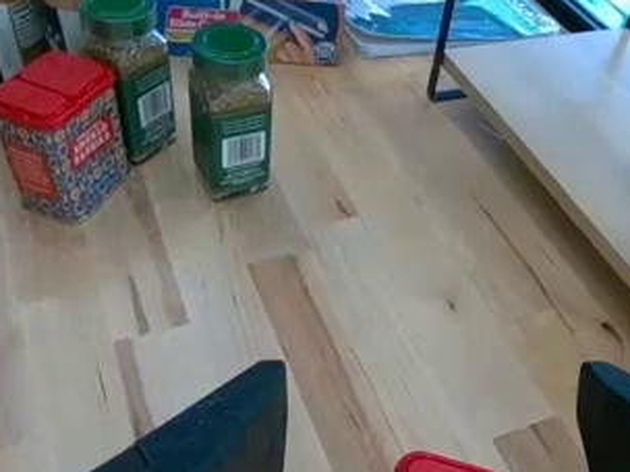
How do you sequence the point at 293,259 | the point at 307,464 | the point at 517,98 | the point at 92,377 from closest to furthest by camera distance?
the point at 307,464, the point at 92,377, the point at 293,259, the point at 517,98

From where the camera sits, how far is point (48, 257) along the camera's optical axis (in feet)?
1.38

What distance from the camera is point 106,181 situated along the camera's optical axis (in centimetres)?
45.4

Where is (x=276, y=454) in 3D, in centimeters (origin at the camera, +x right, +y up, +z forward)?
(-0.5, -3.1, 9.5)

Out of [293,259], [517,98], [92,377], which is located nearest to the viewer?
[92,377]

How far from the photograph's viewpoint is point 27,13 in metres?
0.47

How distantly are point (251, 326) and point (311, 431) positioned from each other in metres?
0.08

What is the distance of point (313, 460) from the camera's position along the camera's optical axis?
13.30 inches

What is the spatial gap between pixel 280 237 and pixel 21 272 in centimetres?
15.7

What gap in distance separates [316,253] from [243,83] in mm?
114

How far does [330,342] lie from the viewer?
39.0cm

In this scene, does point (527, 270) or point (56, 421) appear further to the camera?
point (527, 270)

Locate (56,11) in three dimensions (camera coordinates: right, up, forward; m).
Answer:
(-0.168, 0.147, 0.464)

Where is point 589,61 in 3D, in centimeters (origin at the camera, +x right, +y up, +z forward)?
(23.1, 14.7, 55.1)

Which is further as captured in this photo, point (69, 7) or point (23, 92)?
point (69, 7)

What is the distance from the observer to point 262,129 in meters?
0.43

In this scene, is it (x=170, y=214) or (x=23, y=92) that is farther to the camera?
(x=170, y=214)

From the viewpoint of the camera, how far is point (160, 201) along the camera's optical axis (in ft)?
1.51

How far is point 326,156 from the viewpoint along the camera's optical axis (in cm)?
50.8

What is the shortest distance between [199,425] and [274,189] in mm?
402

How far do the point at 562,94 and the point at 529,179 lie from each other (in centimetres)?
7.2

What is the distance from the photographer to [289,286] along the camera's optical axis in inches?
16.46

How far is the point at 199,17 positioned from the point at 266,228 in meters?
0.21
